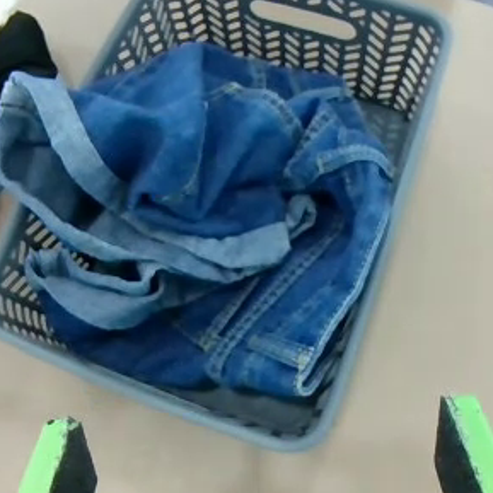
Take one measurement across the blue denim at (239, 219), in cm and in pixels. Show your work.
True span ≈ 20.6 cm
Endpoints: (21, 202), (384, 231)
Apparent span = √((384 − 21)² + (231 − 202)²) = 364 px
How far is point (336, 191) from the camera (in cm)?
38.6
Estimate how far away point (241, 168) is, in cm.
40.3
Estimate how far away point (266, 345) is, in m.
0.34
